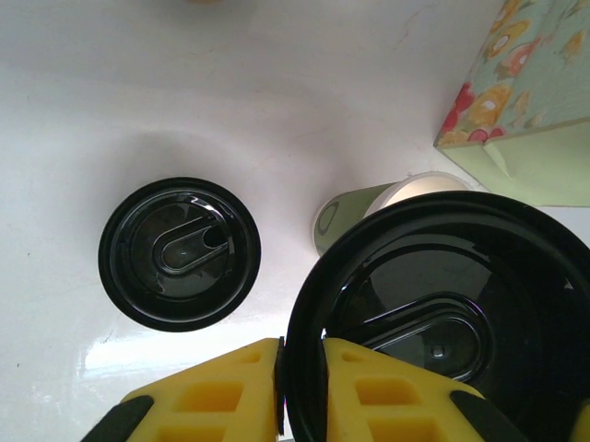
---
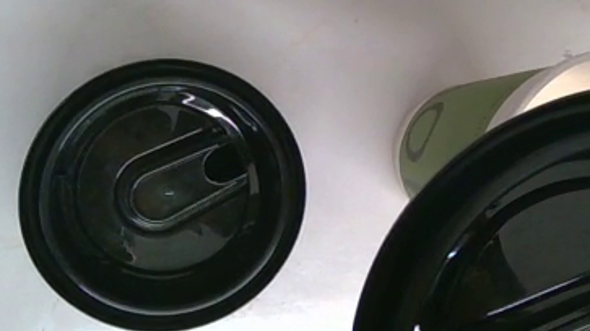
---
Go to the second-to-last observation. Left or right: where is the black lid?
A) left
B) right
A

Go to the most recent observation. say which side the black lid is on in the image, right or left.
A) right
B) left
B

